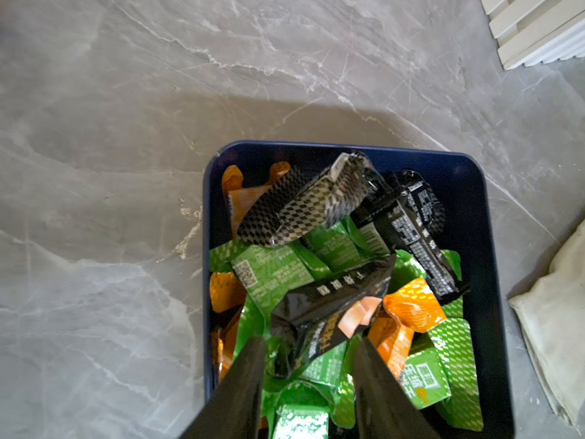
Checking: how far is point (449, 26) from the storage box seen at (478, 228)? 0.217 m
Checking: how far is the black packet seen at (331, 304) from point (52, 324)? 0.160 m
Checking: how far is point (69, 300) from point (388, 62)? 0.297 m
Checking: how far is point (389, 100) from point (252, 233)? 0.177 m
